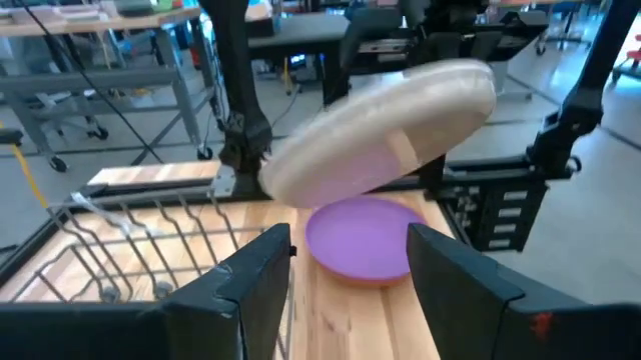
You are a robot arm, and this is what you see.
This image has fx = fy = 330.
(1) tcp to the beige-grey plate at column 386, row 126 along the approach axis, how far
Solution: 8.4 cm
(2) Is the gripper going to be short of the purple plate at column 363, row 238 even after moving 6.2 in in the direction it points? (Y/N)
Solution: Y
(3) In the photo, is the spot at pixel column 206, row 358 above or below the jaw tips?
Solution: Below
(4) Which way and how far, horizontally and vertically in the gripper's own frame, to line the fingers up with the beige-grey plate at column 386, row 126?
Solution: Right by 2.5 cm, up by 2.3 cm
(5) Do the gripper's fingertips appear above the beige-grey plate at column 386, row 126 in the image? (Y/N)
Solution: N
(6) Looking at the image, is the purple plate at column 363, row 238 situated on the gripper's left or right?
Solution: Right
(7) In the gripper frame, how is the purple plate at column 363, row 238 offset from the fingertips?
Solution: Right by 5.4 cm, down by 21.1 cm, forward by 37.2 cm
